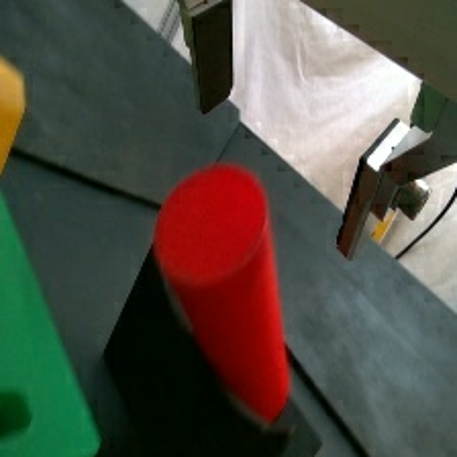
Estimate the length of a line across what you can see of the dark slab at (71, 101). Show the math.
Actual size ≈ 22.4 cm
Endpoints: (26, 151), (142, 23)
Size in the image = √((142 − 26)² + (151 − 23)²) = 173 px
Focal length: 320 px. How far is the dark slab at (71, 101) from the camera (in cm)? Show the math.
Distance from the camera = focal length × actual size ÷ size in the image = 320 × 22.4 ÷ 173 = 41.4 cm
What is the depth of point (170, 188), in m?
0.481
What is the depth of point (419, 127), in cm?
9.3
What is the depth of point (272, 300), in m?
0.161
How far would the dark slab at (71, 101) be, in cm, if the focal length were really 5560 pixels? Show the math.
Distance from the camera = focal length × actual size ÷ size in the image = 5560 × 22.4 ÷ 173 = 719.9 cm
